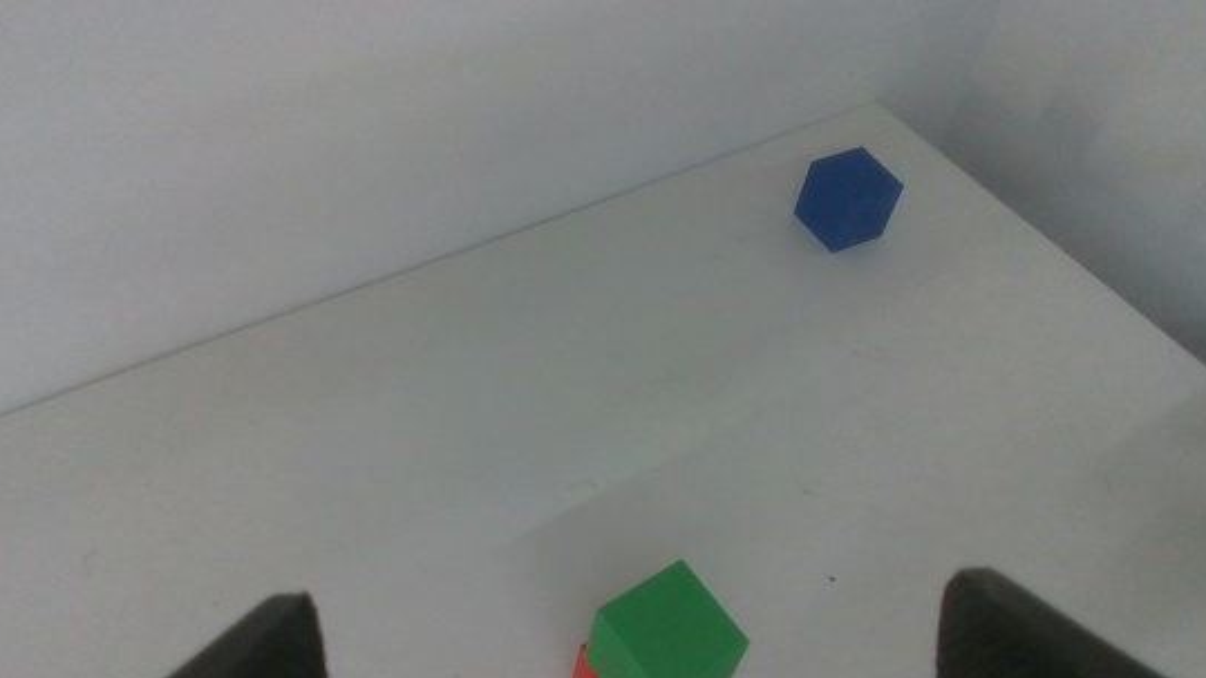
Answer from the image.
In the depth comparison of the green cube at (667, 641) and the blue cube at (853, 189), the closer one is the green cube.
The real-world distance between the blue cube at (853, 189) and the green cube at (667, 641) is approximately 45.8 cm.
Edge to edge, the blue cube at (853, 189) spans 7.5 cm.
